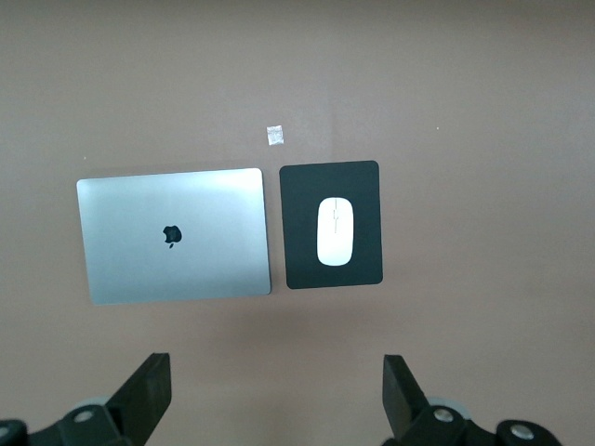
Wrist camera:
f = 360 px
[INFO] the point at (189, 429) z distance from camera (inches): 25
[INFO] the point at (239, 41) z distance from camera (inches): 22
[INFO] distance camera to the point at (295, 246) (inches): 24
